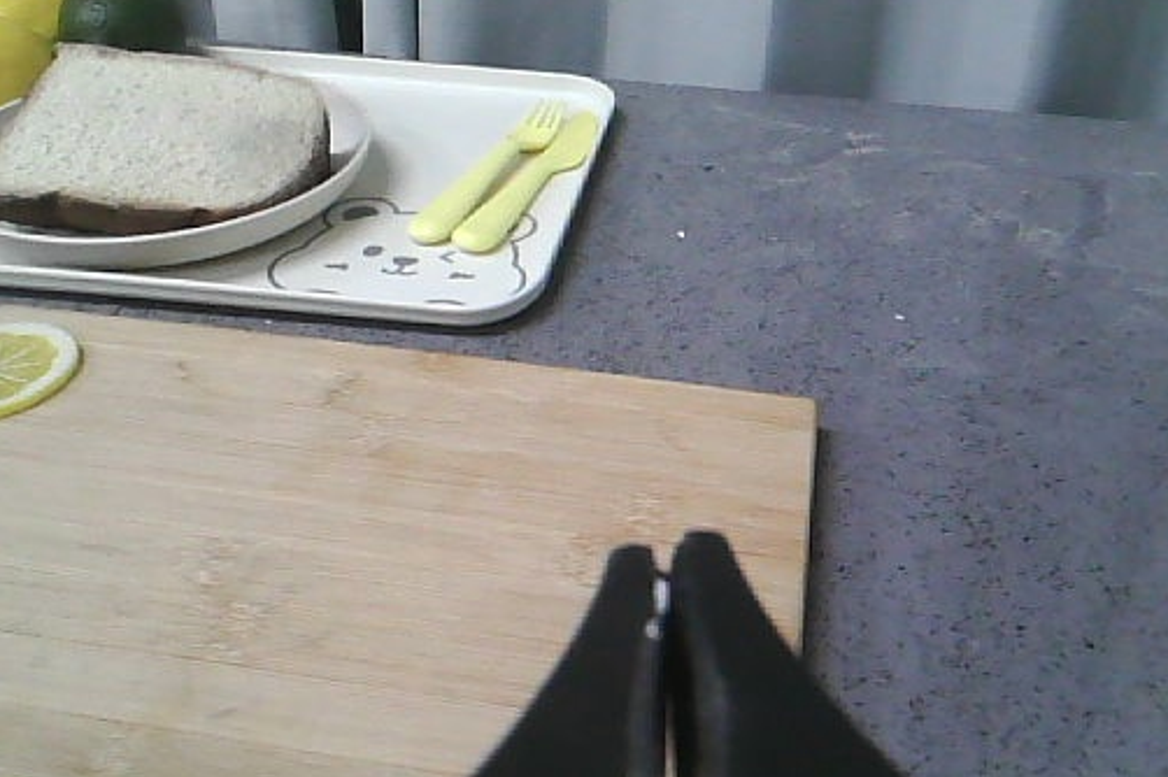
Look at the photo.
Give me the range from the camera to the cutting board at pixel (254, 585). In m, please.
0.340 m from the camera.
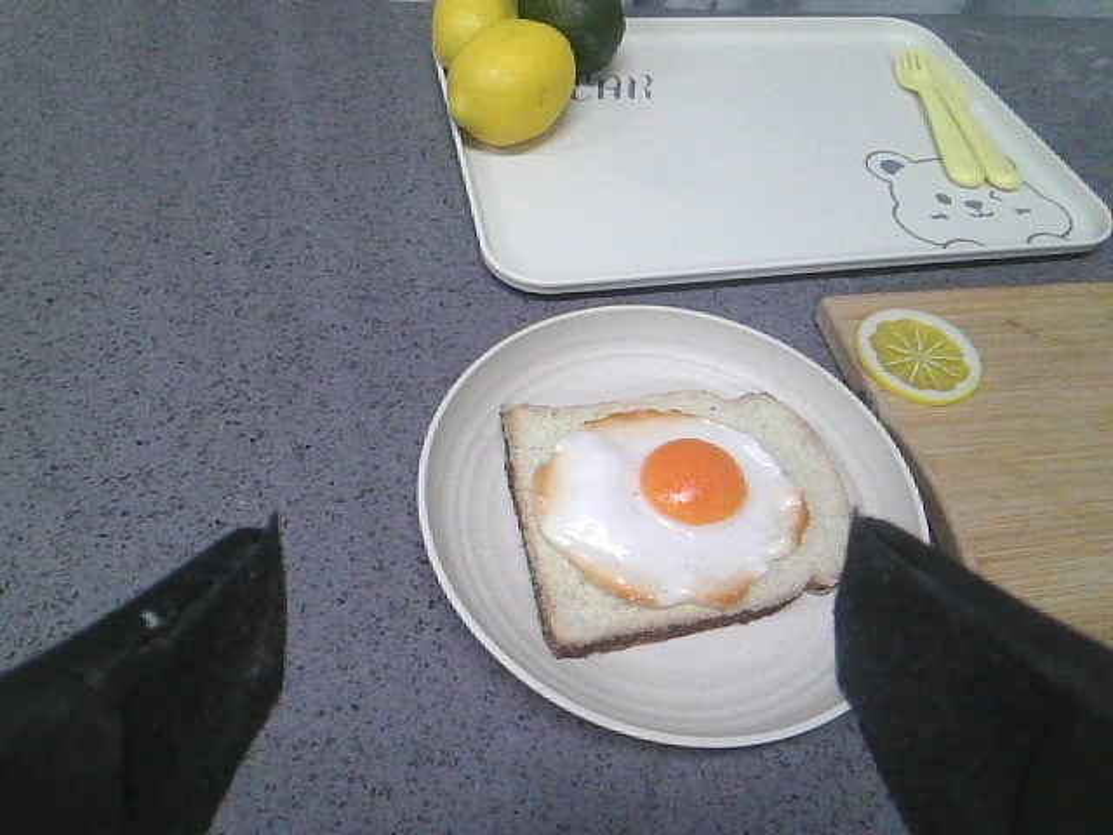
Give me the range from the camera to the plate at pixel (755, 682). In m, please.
0.307 m from the camera.
